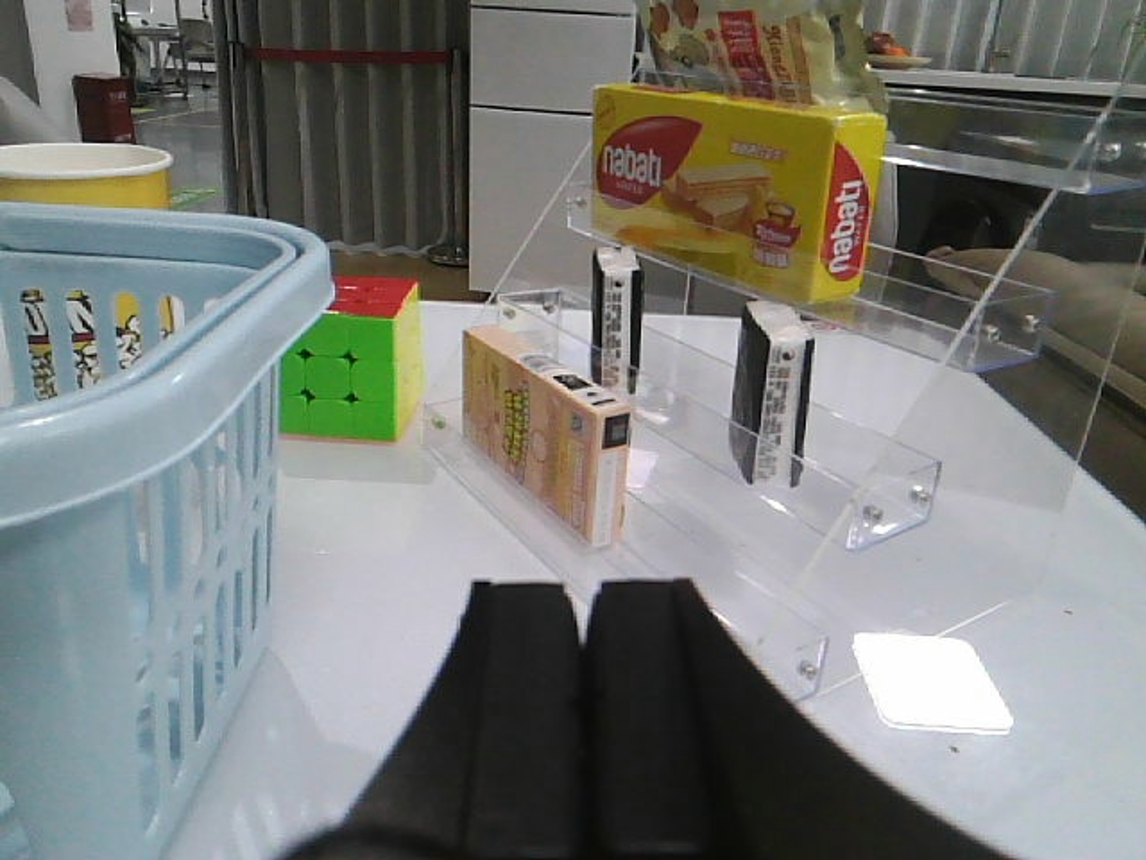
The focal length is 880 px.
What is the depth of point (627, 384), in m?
0.495
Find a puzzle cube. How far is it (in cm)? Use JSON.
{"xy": [353, 359], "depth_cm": 58.0}
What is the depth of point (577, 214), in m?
0.594
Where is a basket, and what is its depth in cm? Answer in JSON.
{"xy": [126, 486], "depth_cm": 19.9}
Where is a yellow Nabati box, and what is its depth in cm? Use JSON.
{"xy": [744, 162], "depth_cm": 45.9}
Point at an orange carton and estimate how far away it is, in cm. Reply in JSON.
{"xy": [547, 432], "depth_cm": 50.3}
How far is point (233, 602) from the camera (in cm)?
33.2
